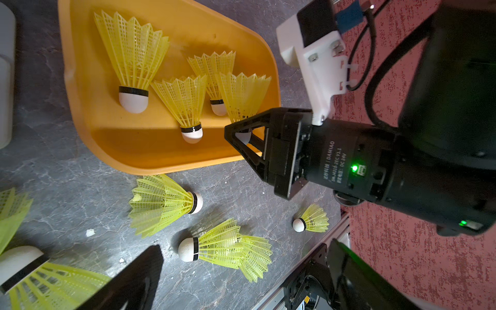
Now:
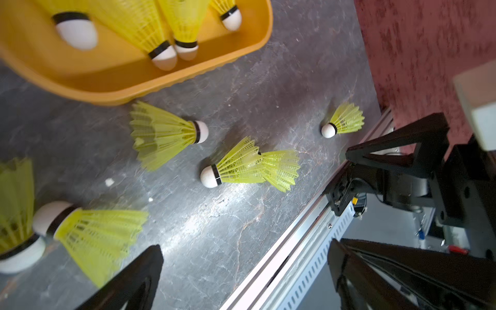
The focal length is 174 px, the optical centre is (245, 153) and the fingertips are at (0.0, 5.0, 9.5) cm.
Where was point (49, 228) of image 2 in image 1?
[7, 281]
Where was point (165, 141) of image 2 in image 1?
[165, 204]
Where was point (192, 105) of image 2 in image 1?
[195, 175]
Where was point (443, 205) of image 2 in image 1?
out of view
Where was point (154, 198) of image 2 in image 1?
[126, 259]
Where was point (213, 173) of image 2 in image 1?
[193, 247]
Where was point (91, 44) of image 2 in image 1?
[139, 111]
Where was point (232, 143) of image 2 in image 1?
[217, 217]
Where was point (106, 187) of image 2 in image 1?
[84, 238]
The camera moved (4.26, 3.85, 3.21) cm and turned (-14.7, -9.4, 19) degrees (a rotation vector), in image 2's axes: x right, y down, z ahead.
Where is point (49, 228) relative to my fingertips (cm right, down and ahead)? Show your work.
Match in image 1: (7, 281)
Lens distortion: small
With the camera's turn undone = (7, 281) rotated by (14.7, 9.4, -19) degrees = (131, 254)
Disparity in x = 131 - 49 = 82 px
Pixels from centre = 131 - 245 = -114 px
Depth = (focal length × move right - pixels from centre × move ahead) / disparity = (174 × 4.26 - (-114) × 3.21) / 82 = (741.24 - (-365.94)) / 82 = 1107.18 / 82 = 13.5 cm
Right of the camera ≈ -15.2 cm
Down from the camera ≈ 5.4 cm
From the fingertips = (right, down, depth) - fingertips = (-15.2, 5.4, 13.5) - (0.0, 5.0, 9.5) = (-15.2, 0.4, 4.0) cm
If I closed now, would that point be between the fingertips? no
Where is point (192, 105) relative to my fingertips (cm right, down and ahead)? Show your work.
Match in image 1: (195, 175)
Lens distortion: small, but non-square pixels can throw off triangulation
Depth ≈ 22.9 cm
Right of the camera ≈ -7.0 cm
Down from the camera ≈ -5.9 cm
From the fingertips = (right, down, depth) - fingertips = (-7.0, -5.9, 22.9) - (0.0, 5.0, 9.5) = (-7.0, -10.9, 13.4) cm
If I closed now, would that point be between the fingertips? no
